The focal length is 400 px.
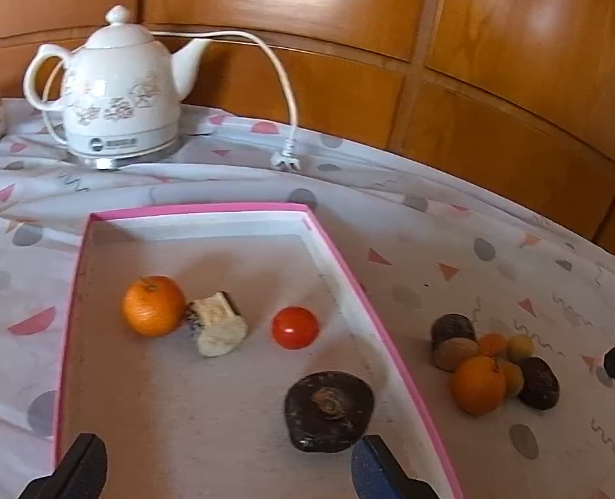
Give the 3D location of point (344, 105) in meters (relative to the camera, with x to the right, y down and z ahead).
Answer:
(0.057, -0.203, 0.542)

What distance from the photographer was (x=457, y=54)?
47.5 centimetres

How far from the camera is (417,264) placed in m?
0.392

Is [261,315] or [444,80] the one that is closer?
[261,315]

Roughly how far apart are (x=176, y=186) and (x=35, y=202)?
15.0 centimetres

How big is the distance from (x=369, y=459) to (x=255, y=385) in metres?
0.141

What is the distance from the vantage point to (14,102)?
1.808 feet

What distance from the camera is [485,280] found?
40.6 centimetres

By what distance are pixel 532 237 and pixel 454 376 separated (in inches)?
11.31

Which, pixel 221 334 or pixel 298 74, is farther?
pixel 298 74

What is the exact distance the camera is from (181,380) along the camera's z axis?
0.710ft

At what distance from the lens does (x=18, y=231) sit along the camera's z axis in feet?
0.995

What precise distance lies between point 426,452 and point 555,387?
162 millimetres

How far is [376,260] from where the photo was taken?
1.229 ft

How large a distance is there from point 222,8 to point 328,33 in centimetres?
14.6

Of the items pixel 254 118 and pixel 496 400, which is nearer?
pixel 496 400

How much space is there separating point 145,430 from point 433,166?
20.43 inches

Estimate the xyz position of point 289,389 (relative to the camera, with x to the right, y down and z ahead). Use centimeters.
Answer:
(-0.9, 7.6, 21.3)

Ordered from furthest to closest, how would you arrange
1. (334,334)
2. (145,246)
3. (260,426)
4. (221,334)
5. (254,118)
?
(254,118) → (145,246) → (334,334) → (221,334) → (260,426)

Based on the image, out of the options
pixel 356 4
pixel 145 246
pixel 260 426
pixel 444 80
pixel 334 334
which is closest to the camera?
pixel 260 426

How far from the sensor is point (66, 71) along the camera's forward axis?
15.38 inches

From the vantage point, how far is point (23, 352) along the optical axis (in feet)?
0.674

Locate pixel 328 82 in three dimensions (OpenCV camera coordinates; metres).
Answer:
(0.037, -0.233, 0.527)
